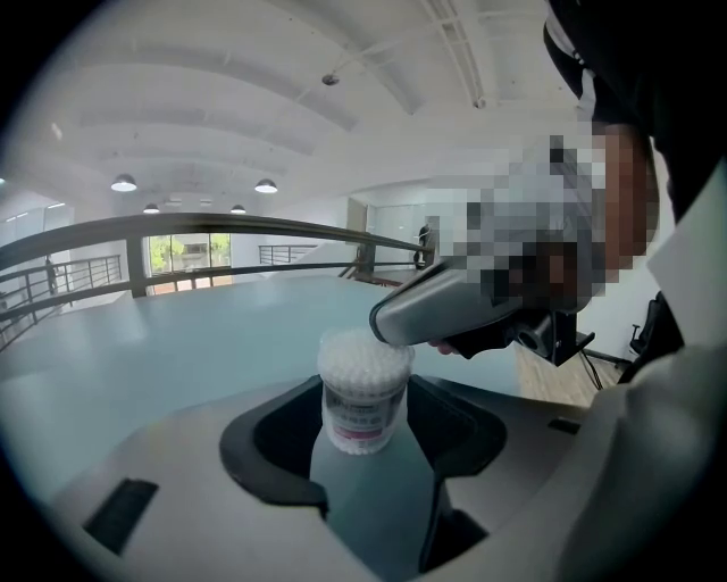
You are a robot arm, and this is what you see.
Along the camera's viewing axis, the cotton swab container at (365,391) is 0.079 m out.
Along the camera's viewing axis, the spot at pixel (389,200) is 4.579 m out.
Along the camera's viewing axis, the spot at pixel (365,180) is 3.148 m out.
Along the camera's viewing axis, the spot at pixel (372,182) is 3.080 m out.
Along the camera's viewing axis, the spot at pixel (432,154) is 2.315 m out.
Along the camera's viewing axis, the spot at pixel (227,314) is 0.335 m out.
